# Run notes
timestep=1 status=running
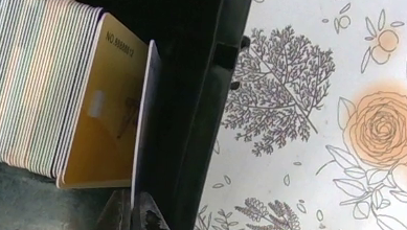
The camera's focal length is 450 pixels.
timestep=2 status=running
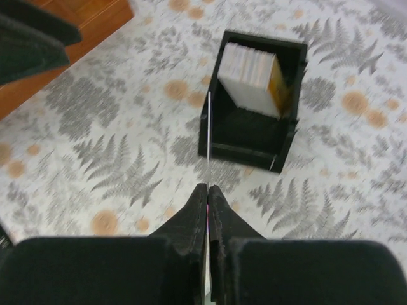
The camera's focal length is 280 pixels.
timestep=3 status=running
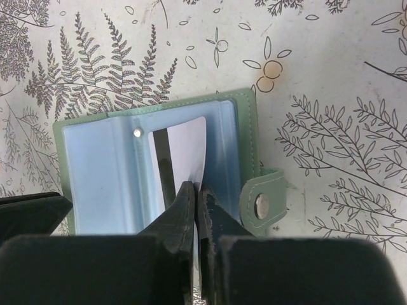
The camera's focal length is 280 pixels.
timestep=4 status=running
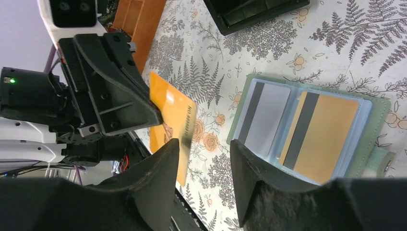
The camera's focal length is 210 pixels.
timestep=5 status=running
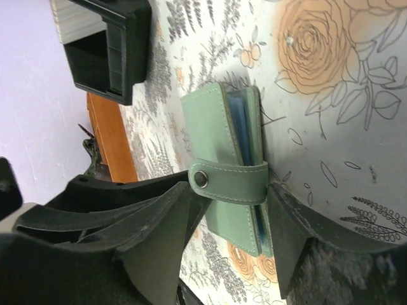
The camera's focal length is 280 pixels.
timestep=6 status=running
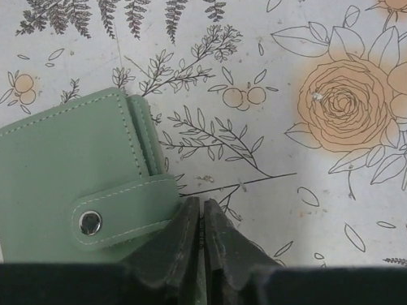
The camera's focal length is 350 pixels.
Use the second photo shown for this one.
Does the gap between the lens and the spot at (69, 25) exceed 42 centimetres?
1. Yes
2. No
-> 2
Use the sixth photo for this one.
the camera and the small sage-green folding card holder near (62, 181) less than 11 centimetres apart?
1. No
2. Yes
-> 1
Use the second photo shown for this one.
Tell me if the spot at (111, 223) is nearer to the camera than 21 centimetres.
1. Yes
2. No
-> 2
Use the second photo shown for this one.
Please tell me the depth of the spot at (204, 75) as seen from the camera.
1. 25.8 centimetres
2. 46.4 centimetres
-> 2
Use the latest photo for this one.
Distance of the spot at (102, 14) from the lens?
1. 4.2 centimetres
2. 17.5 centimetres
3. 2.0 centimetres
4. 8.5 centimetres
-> 2
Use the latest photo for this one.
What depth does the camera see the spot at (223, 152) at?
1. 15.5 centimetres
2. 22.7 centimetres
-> 1
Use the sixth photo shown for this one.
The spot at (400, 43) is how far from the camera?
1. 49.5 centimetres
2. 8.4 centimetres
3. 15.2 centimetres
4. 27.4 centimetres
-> 3
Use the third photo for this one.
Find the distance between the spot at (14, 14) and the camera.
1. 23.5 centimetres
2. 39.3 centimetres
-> 1
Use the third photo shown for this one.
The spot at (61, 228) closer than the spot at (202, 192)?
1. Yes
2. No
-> 2
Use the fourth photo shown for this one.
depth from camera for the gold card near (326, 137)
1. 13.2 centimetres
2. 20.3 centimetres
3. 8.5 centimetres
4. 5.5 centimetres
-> 2
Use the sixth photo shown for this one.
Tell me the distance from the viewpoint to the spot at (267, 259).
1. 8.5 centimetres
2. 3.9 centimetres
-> 1
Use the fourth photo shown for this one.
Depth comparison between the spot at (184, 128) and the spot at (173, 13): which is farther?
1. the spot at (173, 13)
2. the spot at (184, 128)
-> 1
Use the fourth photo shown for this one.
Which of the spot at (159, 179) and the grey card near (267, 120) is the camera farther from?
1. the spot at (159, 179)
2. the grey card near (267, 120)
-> 2
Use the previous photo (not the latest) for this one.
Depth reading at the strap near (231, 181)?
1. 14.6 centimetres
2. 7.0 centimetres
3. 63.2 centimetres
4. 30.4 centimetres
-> 1
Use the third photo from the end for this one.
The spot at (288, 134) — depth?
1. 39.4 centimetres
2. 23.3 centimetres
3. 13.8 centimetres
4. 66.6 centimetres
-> 2
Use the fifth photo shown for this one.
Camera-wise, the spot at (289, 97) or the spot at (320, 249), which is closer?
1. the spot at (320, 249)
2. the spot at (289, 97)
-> 1
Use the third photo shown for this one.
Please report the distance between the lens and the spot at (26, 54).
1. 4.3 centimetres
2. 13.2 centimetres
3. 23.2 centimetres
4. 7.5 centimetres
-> 3
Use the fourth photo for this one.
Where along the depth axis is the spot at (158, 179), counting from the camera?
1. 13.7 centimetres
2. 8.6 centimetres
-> 2
